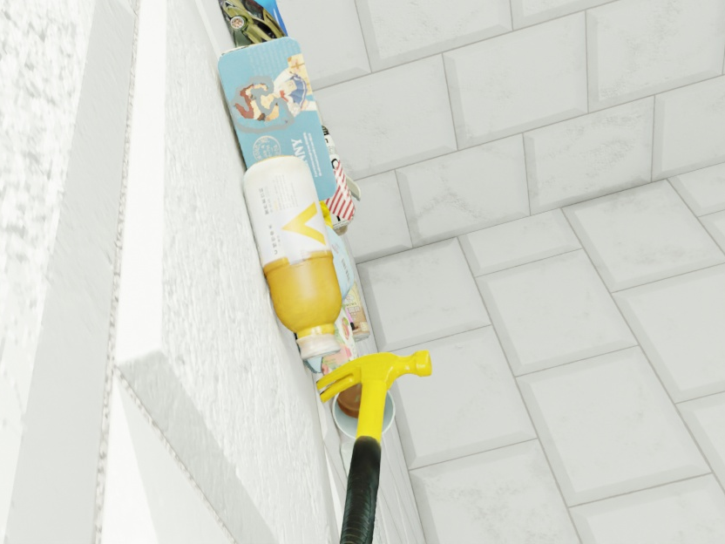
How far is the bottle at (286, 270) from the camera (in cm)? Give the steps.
Endpoints: (271, 157), (320, 357)
Real span ≈ 19.3 cm
Span in pixels = √((320 − 271)² + (357 − 157)²) = 206 px
Focal length ≈ 800 px
Distance = focal length × real span ÷ span in pixels = 800 × 19.3 ÷ 206 = 75.0 cm
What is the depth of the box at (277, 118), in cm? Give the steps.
Endpoints: (273, 39), (320, 200)
Real span ≈ 17.2 cm
Span in pixels = √((320 − 273)² + (200 − 39)²) = 168 px
Distance = focal length × real span ÷ span in pixels = 800 × 17.2 ÷ 168 = 81.9 cm
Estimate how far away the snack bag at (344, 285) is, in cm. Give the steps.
Endpoints: (340, 235), (318, 373)
Real span ≈ 16.2 cm
Span in pixels = √((340 − 318)² + (373 − 235)²) = 140 px
Distance = focal length × real span ÷ span in pixels = 800 × 16.2 ÷ 140 = 92.6 cm
